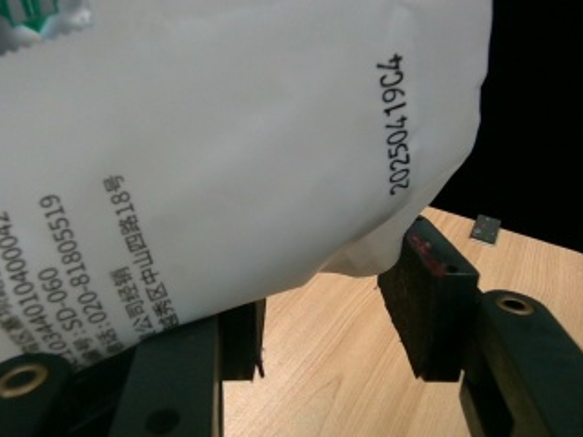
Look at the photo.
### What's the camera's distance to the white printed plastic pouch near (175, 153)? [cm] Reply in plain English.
Close to 5.5 cm.

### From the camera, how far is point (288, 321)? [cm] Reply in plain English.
About 25.2 cm from the camera.

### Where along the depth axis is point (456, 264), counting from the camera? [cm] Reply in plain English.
I'd say 7.4 cm.

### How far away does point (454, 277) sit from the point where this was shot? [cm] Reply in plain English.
Approximately 7.1 cm.

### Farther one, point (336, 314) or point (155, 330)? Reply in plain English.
Point (336, 314) is further.

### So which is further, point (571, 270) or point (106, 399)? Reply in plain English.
The farther one is point (571, 270).

